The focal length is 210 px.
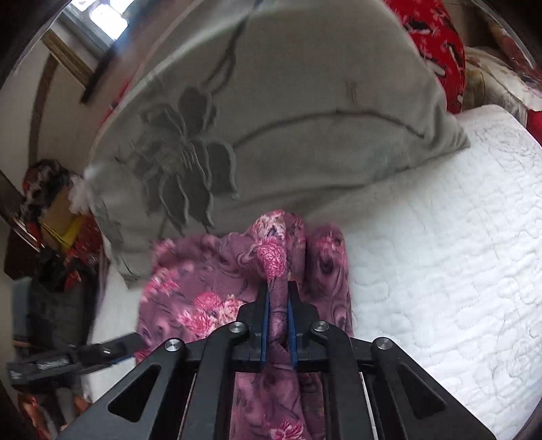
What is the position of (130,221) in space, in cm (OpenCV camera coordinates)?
(-22.8, -1.4, 27.4)

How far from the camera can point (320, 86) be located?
130 mm

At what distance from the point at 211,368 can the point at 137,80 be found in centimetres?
30.7

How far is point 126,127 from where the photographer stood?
195mm

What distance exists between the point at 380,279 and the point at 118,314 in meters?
0.523

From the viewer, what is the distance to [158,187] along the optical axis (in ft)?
0.742

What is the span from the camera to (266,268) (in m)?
0.120

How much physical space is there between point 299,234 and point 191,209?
145 millimetres

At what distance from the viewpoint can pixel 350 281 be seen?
155mm

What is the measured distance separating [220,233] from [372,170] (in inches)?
7.00

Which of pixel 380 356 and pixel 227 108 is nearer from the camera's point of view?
pixel 380 356

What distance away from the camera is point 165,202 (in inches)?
9.23

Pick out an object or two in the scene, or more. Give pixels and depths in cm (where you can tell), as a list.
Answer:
- garment [203, 271]: 17.0 cm
- red patterned cushion [434, 44]

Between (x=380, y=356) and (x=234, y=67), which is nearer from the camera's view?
(x=380, y=356)

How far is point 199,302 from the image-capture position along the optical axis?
5.83 inches

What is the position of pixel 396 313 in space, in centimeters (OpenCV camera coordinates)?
(8.7, 5.9, 12.2)

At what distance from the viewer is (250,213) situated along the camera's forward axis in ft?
0.706

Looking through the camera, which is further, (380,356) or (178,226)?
(178,226)
